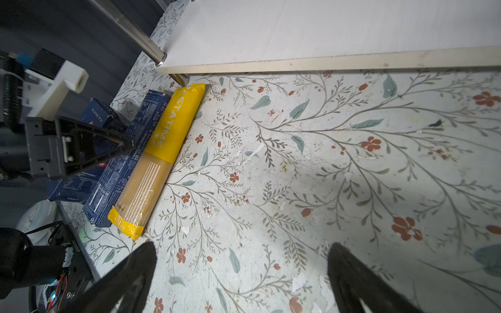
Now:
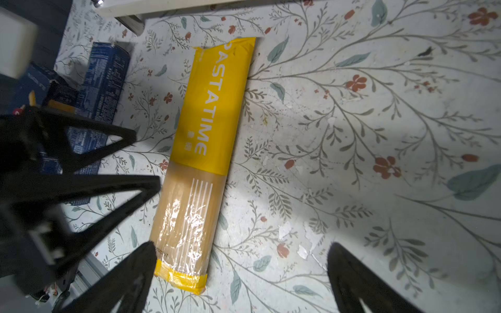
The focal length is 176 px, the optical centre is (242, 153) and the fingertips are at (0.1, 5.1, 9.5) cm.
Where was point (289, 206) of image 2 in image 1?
[304, 256]
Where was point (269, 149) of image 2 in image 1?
[287, 195]
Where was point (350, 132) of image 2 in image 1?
[367, 188]
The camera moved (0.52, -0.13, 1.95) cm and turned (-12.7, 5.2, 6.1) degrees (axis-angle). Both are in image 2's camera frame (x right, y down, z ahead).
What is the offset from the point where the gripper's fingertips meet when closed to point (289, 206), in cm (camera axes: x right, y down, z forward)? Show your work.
Match in image 1: (304, 256)
Lens distortion: small
Without the rotation = (304, 256) rotated by (12.7, -5.2, -6.1) degrees = (289, 202)
Shift in y = 202 - 206 = -4 px, too small to triangulate
Depth ≈ 17.6 cm
Right of the camera ≈ 4.7 cm
Down from the camera ≈ 4.9 cm
Offset = (right, down, depth) - fingertips = (4.7, 4.9, 17.6) - (0.1, 5.1, 9.5) = (4.6, -0.2, 8.1) cm
Between the fingers? no
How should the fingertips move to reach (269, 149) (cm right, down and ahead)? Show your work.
Match in image 1: (287, 195)
Lens distortion: small
Without the rotation = (287, 195) rotated by (12.7, -5.2, -6.1) degrees = (271, 151)
Shift in x = 271 - 269 = 2 px, too small to triangulate
Depth ≈ 19.2 cm
Right of the camera = (x - centre x) × depth / focal length = (269 - 242) × 19.2 / 176 = 2.9 cm
Down from the camera = (y - centre y) × depth / focal length = (149 - 153) × 19.2 / 176 = -0.4 cm
Offset = (right, down, depth) - fingertips = (2.9, -0.4, 19.2) - (0.1, 5.1, 9.5) = (2.8, -5.5, 9.7) cm
Between the fingers? no
